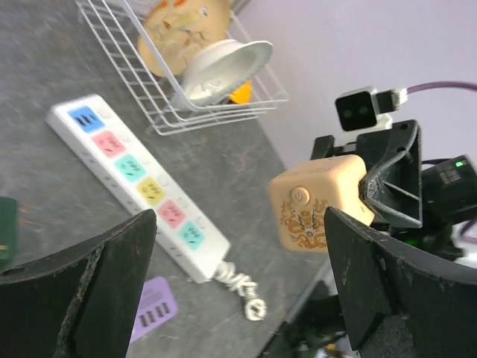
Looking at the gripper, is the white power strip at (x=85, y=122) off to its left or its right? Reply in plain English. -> The answer is left.
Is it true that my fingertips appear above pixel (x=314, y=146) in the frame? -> No.
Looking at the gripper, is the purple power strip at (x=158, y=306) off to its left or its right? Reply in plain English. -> The answer is left.
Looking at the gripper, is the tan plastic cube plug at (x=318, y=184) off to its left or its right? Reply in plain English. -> The answer is right.
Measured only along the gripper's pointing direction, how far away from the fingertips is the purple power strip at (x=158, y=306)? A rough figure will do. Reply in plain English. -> The purple power strip at (x=158, y=306) is 19 mm ahead.
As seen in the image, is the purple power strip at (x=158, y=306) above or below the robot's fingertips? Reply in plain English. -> In the image, the purple power strip at (x=158, y=306) is below the robot's fingertips.
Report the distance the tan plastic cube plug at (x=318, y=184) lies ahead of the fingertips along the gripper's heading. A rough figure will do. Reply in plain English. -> Around 36 mm to go.
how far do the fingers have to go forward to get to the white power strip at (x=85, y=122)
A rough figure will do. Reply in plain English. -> About 218 mm along the axis.
